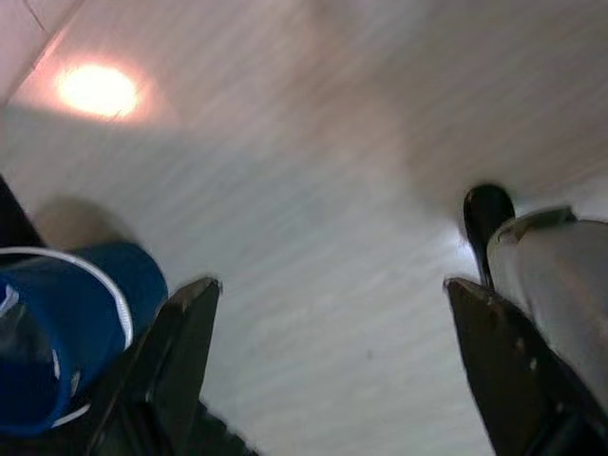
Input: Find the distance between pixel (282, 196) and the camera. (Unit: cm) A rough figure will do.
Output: Approx. 63 cm
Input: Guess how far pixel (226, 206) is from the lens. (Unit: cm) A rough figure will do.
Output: Approx. 66 cm
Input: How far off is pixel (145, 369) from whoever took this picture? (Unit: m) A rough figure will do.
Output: Approx. 0.07 m
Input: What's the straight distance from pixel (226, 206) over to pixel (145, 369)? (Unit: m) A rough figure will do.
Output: Approx. 0.60 m
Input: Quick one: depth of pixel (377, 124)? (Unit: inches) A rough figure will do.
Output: Approx. 22 in
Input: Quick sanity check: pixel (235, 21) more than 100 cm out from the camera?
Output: No
